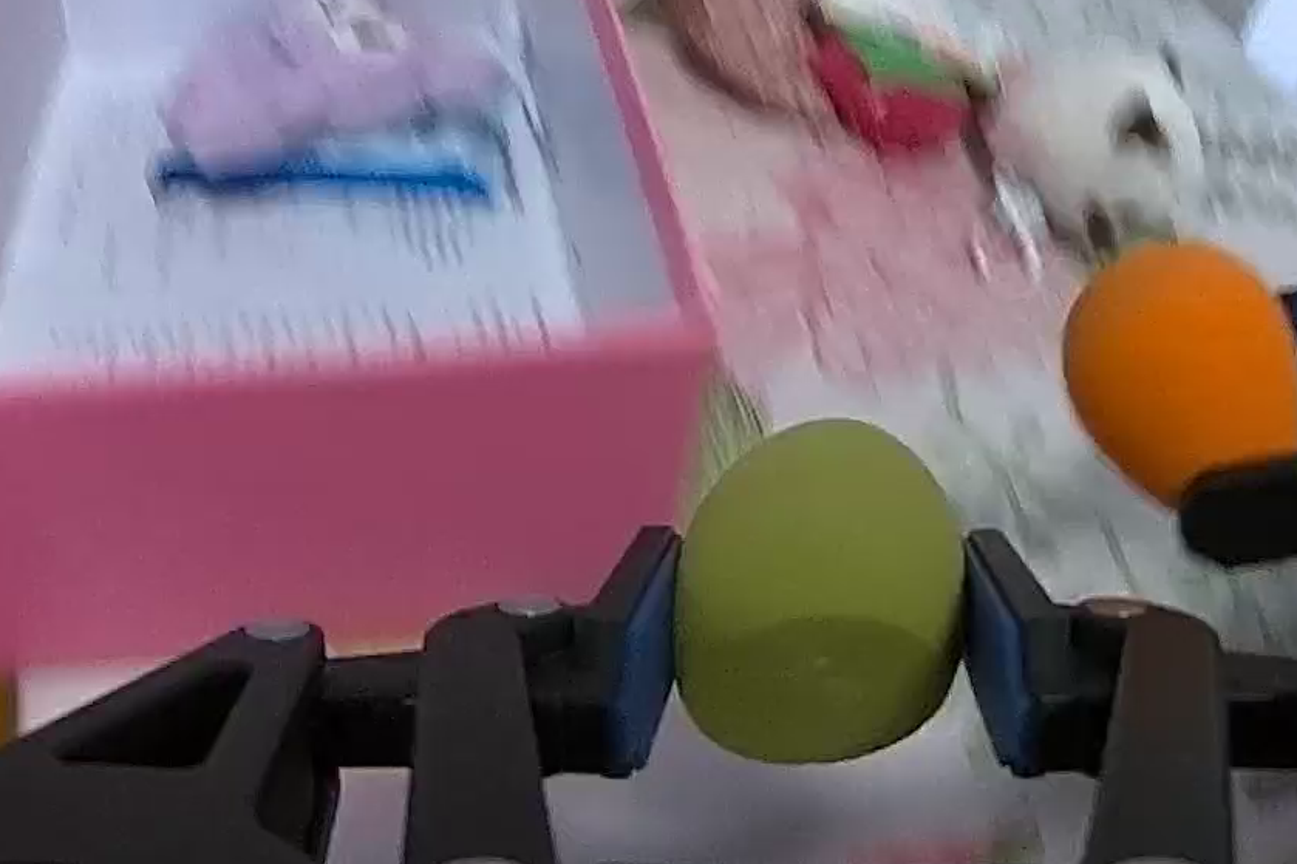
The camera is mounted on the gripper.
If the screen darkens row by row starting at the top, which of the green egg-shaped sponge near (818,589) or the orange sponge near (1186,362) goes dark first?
the orange sponge

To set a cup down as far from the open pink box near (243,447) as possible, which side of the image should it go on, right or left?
right

